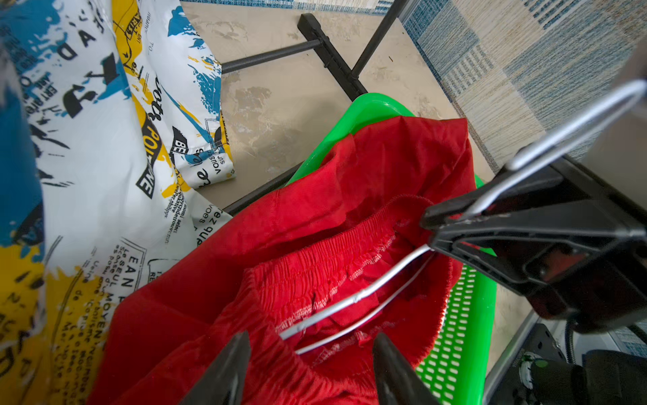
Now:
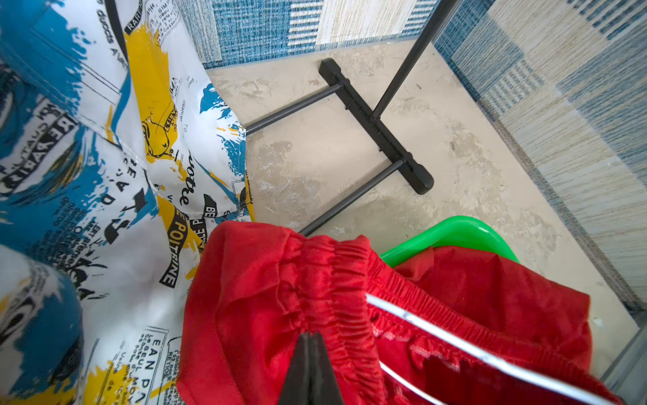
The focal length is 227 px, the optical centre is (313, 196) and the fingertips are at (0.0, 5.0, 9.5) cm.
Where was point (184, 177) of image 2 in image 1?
[150, 100]
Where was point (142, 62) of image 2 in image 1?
out of view
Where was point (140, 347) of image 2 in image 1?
[115, 259]
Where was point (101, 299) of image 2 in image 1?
[62, 188]
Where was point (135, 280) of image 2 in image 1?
[108, 173]
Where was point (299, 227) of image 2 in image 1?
[279, 172]
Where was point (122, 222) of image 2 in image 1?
[87, 92]
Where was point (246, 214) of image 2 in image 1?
[223, 153]
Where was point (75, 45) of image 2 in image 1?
out of view
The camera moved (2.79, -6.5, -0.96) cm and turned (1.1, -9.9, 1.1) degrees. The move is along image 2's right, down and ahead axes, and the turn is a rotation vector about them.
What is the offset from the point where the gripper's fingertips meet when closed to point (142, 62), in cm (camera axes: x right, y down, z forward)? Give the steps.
Match in image 1: out of view, so can't triangulate
Depth ≈ 21.0 cm
Right of the camera ≈ -15.8 cm
Down from the camera ≈ -11.6 cm
From the fingertips = (right, down, depth) − fingertips = (-15.8, -11.6, 21.0) − (0.0, 5.0, 9.5) = (-15.8, -16.6, 11.5) cm
Would the fingertips close on that exact spot? no
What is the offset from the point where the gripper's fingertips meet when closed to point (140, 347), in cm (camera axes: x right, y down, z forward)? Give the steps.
Match in image 1: (115, 259)
Lens distortion: small
Corrected for the turn = (115, 259) rotated by (-1.1, 9.9, -1.1) degrees = (176, 259)
Parallax in y = 259 − 347 = -88 px
Pixels from centre = 259 − 196 = 63 px
Depth = (focal length × move down − pixels from centre × move ahead) / parallax = (227 × (-6.5) − 63 × (-0.96)) / (-88) = (-1475.5 − (-60.48)) / (-88) = -1415.02 / (-88) = 16.1 cm
Right of the camera ≈ -12.3 cm
Down from the camera ≈ 10.0 cm
From the fingertips = (right, down, depth) − fingertips = (-12.3, 10.0, 16.1) − (0.0, 5.0, 9.5) = (-12.3, 5.0, 6.6) cm
Would the fingertips close on that exact spot? no
